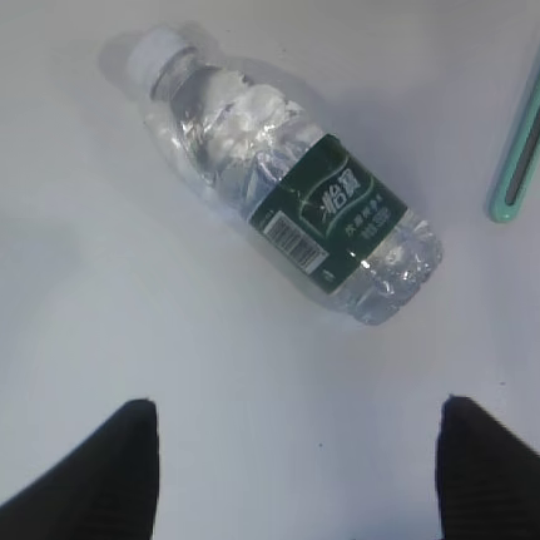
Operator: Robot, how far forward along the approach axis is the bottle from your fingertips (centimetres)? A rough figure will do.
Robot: Approx. 19 centimetres
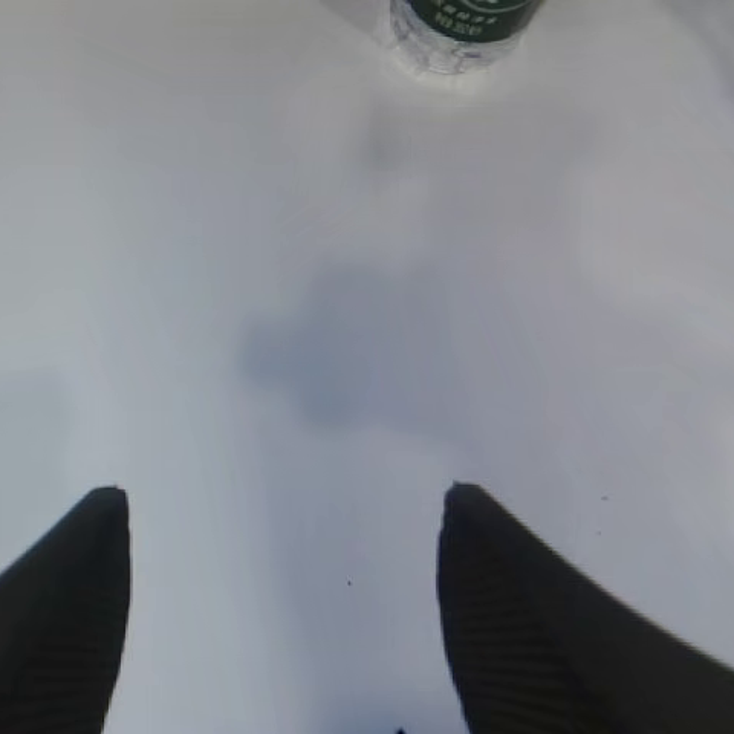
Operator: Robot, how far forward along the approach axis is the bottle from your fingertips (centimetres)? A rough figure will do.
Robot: Approx. 23 centimetres
